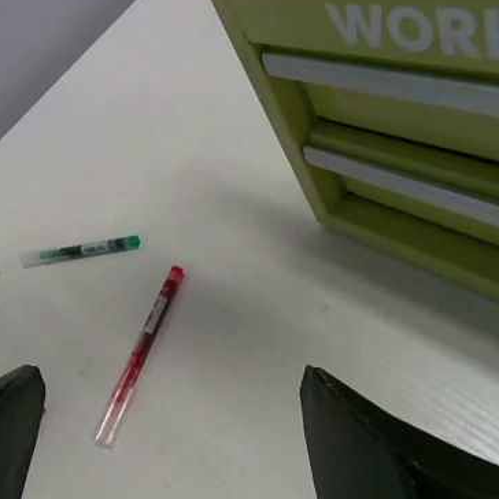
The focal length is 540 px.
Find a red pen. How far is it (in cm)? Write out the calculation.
Pixel: (140, 354)
Edges: (101, 444), (178, 266)
Size in pixels = sqrt((178 - 101)^2 + (444 - 266)^2) = 194 px
True size: about 14.1 cm
Depth = focal length * true size / size in pixels = 540 * 14.1 / 194 = 39.2 cm
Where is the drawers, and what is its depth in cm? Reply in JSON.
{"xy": [468, 135], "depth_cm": 22.3}
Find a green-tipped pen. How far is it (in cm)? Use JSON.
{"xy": [81, 251], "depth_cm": 48.6}
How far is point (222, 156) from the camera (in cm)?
46.8
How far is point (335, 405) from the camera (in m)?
0.120
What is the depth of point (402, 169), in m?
0.261
